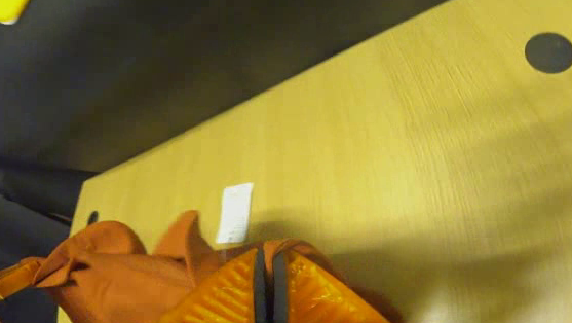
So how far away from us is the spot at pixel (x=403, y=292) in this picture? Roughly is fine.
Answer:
10 inches
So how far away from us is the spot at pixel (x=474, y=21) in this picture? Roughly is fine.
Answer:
12 inches
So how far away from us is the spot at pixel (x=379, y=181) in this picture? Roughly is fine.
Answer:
12 inches
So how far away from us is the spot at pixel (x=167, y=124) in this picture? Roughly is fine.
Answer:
20 inches
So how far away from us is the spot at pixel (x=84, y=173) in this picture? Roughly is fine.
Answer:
27 inches
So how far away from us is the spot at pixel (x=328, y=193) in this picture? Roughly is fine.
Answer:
13 inches
